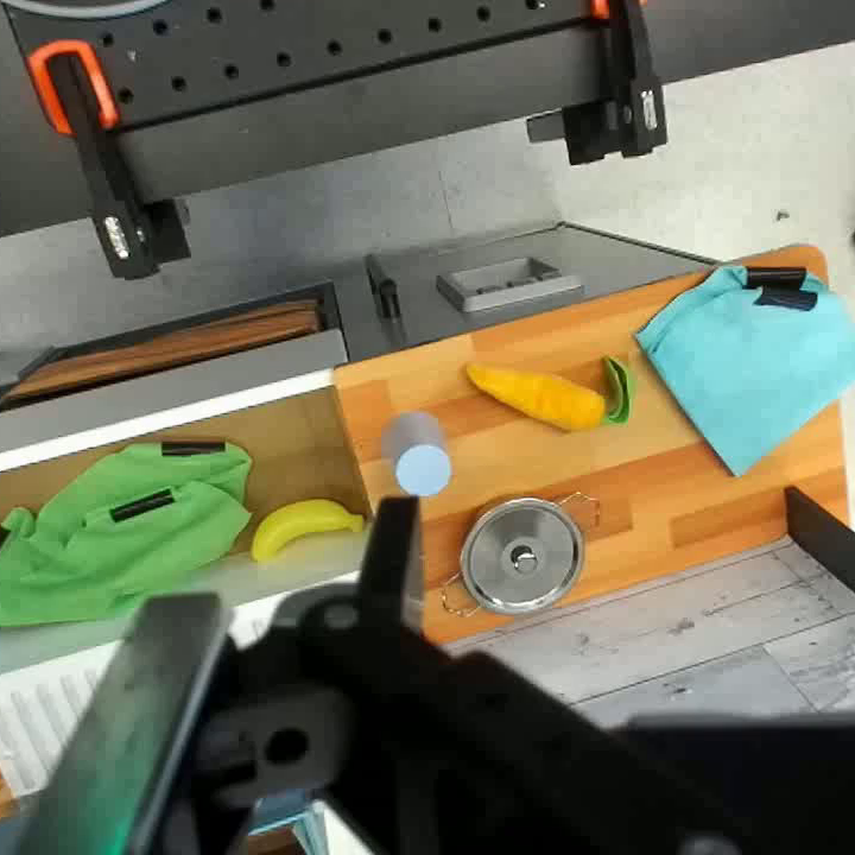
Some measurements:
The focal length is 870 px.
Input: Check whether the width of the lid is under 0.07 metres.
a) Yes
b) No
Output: b)
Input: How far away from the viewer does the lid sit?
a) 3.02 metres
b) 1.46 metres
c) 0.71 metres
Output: c)
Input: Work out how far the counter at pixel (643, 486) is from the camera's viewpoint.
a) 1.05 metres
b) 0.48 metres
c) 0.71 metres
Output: c)
